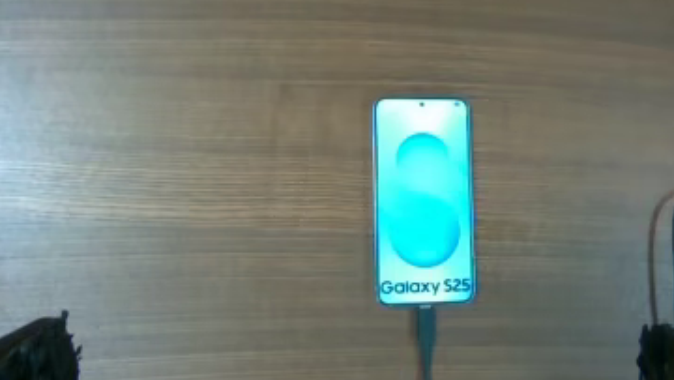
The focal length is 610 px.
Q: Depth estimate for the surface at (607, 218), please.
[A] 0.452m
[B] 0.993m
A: A
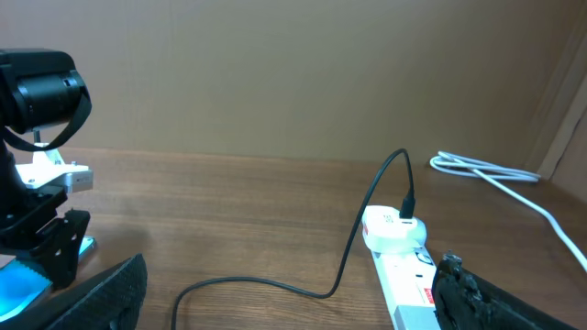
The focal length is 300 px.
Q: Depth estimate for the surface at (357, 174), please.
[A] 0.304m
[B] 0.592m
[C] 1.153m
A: B
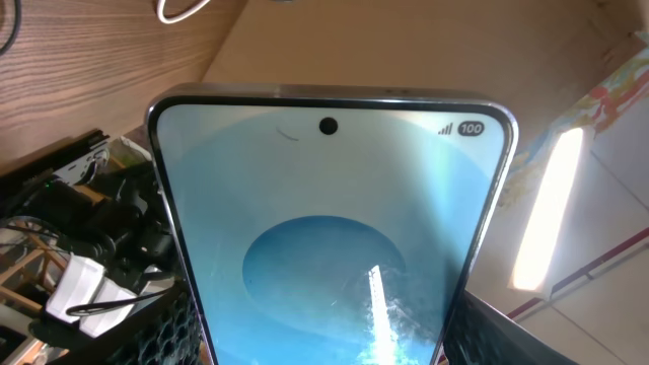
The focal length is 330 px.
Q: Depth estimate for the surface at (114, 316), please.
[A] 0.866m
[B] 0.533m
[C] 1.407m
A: B
